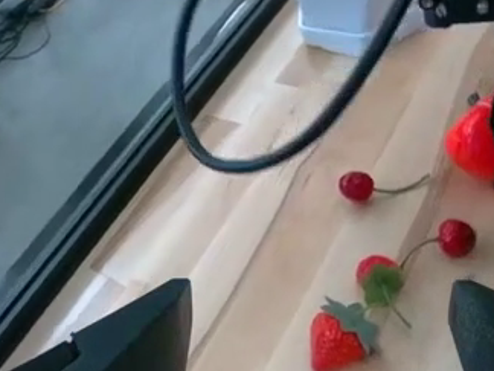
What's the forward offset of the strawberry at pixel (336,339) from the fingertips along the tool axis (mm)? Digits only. 137
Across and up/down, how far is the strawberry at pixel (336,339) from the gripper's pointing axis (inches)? 0.9 to the right, 4.0 down
